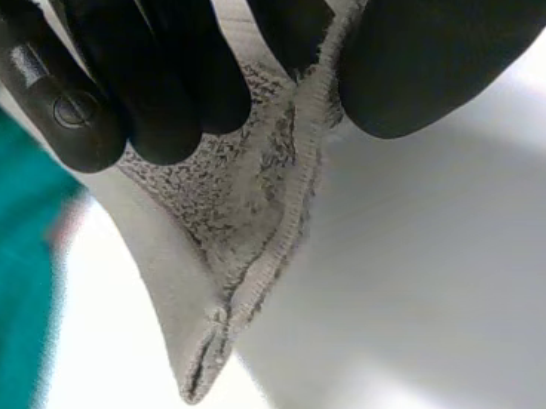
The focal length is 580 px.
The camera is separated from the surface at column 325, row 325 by 0.19 m.
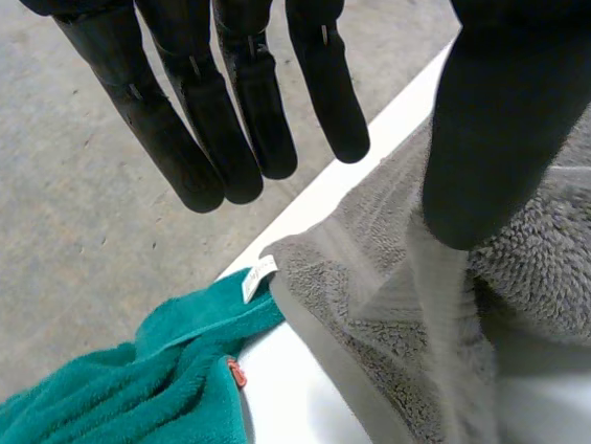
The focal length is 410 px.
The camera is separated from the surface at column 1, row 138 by 0.52 m.
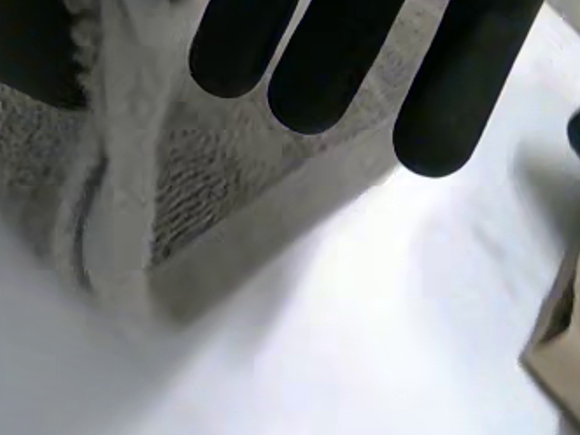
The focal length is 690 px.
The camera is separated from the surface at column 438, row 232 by 0.26 m.
